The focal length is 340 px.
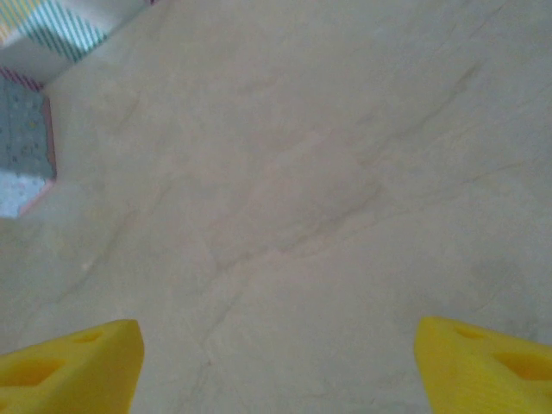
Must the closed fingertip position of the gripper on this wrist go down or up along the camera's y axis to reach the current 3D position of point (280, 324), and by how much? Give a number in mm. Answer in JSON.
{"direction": "down", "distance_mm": 54}

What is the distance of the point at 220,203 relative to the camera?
12.20 inches

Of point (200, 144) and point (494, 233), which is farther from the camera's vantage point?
point (200, 144)

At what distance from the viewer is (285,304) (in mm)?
258

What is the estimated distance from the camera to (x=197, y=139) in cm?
34.1

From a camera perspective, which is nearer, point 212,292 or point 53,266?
point 212,292

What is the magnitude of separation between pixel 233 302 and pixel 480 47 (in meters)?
0.26

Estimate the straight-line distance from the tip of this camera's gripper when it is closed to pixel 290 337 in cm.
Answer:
17.0

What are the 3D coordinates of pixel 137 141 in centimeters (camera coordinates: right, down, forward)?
(-15.6, -7.7, 39.2)

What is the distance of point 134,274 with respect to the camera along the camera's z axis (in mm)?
357

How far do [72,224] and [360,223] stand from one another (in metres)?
0.38

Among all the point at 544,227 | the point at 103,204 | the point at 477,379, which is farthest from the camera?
the point at 103,204

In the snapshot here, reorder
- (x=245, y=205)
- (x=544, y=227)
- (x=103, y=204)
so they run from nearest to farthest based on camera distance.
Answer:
(x=544, y=227) → (x=245, y=205) → (x=103, y=204)

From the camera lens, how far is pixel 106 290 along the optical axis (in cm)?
37.8

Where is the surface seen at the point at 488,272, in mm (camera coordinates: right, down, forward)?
(125, 37, 193)

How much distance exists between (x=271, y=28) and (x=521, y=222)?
0.26 metres

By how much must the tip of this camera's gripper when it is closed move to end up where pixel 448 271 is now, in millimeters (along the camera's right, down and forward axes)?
(105, 3, 112)

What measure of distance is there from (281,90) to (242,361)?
0.23m

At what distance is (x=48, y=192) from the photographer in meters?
0.49

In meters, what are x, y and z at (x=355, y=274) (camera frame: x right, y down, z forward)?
(0.058, 0.046, 0.233)

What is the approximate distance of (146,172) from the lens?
1.228 ft

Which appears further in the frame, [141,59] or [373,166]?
[141,59]

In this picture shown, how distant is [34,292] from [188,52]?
1.257 feet

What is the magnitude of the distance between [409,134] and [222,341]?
21.7cm

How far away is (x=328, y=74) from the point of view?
273mm

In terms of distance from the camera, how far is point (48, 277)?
44.8 centimetres

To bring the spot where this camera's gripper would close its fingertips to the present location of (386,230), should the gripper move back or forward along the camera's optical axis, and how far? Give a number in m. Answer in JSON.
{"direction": "forward", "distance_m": 0.135}
